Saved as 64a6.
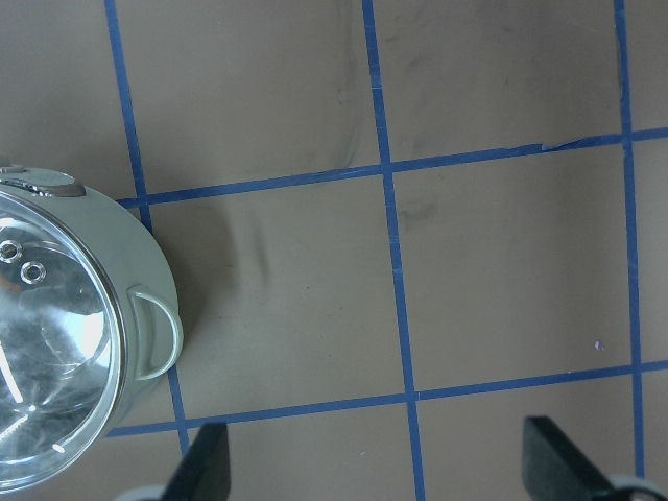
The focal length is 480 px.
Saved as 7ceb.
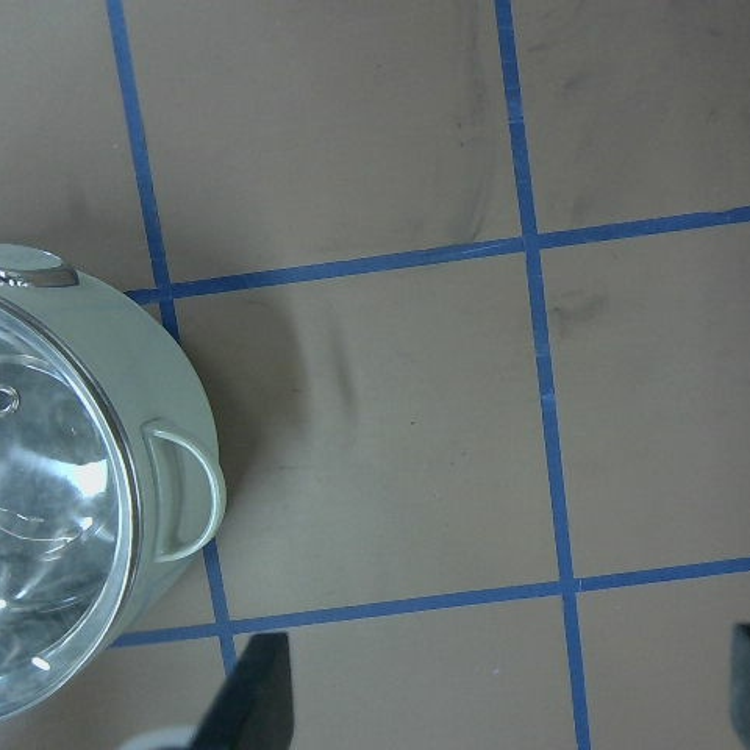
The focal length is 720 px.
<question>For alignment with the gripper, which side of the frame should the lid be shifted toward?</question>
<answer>right</answer>
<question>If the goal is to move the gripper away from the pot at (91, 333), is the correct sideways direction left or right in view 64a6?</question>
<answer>right</answer>
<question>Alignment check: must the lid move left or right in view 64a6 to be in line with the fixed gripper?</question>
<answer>right</answer>
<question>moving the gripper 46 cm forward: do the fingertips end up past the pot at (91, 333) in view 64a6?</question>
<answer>yes</answer>
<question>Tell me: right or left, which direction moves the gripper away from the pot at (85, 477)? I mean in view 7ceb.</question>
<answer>right</answer>
